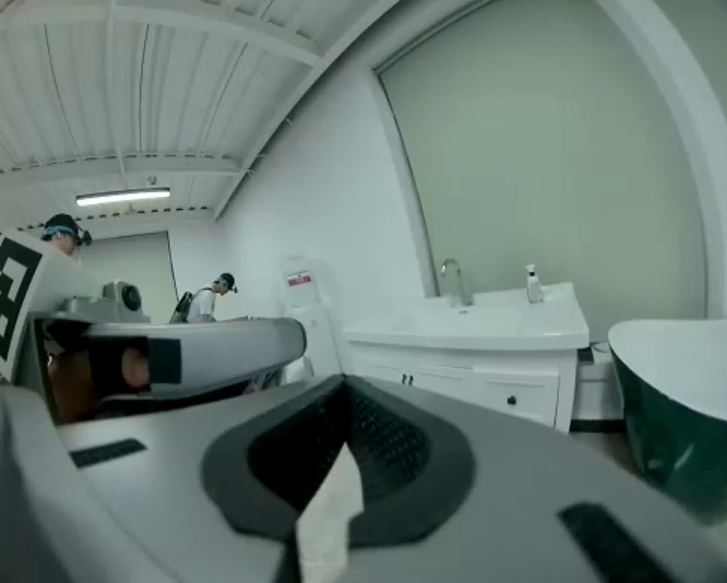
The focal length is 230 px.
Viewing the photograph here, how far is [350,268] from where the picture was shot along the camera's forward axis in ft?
5.449

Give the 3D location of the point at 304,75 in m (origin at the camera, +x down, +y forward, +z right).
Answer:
(-1.619, 1.228, -0.440)

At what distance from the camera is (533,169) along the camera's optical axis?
0.853 meters

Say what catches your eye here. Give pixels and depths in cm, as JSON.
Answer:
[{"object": "knobbed drawer", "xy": [514, 401], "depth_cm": 63.9}]

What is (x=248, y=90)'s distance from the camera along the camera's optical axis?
1320 millimetres

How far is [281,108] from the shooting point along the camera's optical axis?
1494 mm

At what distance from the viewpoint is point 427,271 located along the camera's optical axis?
4.372ft

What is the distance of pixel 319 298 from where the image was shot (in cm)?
199.9

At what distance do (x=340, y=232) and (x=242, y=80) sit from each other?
4.910 ft

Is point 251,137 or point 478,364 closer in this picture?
point 478,364

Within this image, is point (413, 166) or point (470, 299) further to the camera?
point (413, 166)

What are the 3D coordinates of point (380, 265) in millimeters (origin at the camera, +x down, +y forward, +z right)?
(-172, 1470, 114)

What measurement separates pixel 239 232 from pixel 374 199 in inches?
103.78

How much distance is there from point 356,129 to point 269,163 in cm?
131.4

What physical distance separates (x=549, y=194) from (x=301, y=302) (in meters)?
1.835

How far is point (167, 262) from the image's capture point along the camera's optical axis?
3147 millimetres

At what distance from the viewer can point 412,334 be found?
847 mm
